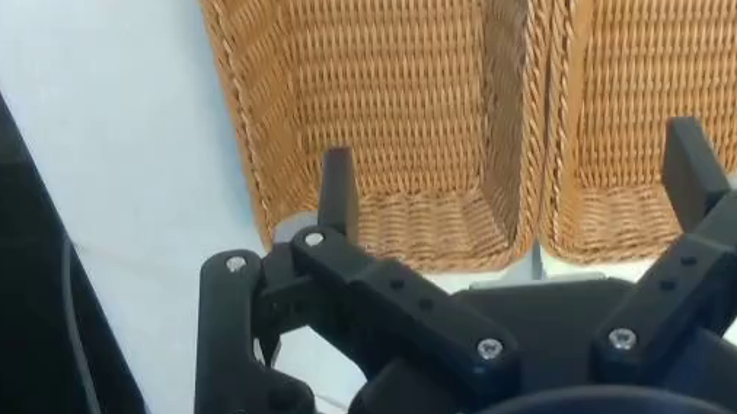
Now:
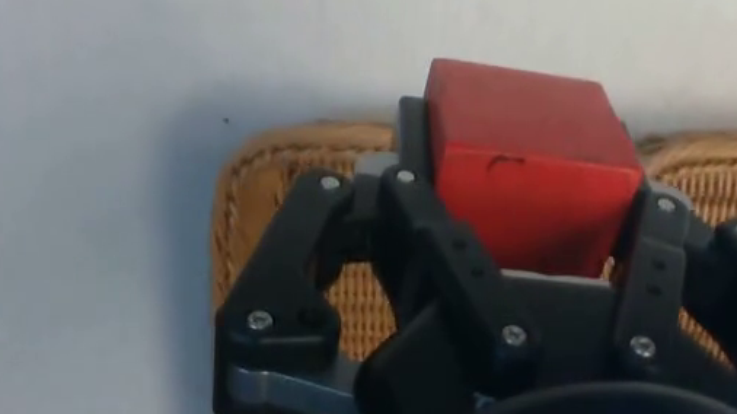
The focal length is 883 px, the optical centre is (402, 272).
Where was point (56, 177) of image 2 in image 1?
out of view
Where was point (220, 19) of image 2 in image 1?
out of view
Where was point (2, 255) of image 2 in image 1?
[55, 30]
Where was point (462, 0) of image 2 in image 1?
out of view
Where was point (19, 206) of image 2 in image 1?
out of view
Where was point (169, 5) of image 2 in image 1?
out of view
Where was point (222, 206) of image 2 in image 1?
out of view
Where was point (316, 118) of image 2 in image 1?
out of view
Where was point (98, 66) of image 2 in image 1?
out of view
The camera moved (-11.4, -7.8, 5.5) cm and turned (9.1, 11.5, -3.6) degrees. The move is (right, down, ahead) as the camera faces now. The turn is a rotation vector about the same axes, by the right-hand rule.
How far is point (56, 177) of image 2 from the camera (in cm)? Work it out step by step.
Same point in image 1: out of view, so can't triangulate
Estimated depth ~ 47.3 cm
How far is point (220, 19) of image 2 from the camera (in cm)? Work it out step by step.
Same point in image 1: out of view, so can't triangulate
Estimated depth ~ 43.3 cm
